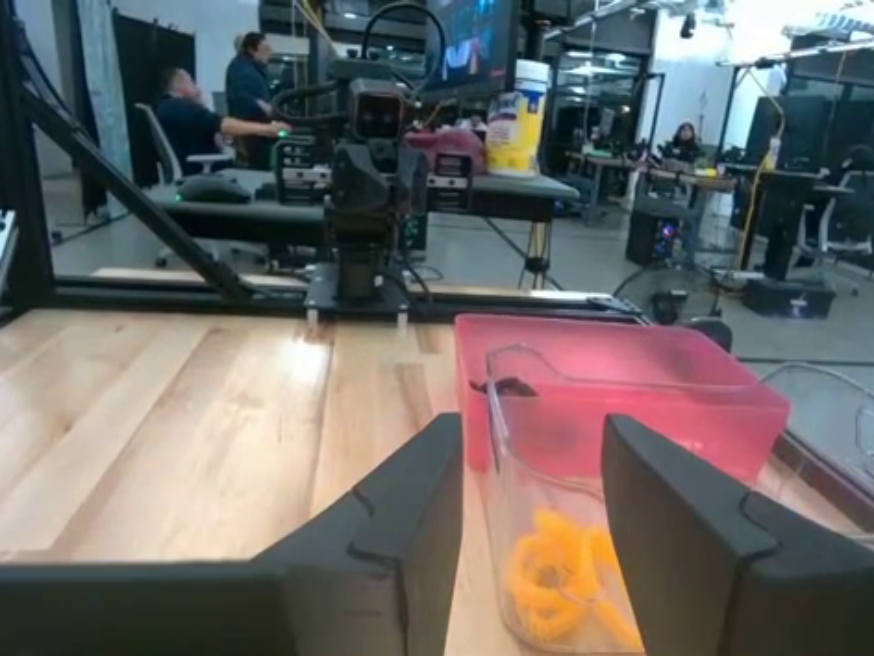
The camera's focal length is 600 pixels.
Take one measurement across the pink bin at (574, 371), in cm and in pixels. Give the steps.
Real size ≈ 24.5 cm
Edges: (459, 393), (787, 410)
Size in pixels = sqrt((787 - 459)^2 + (410 - 393)^2) = 328 px
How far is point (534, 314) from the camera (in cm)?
79.1
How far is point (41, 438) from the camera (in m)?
0.433
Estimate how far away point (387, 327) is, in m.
0.722
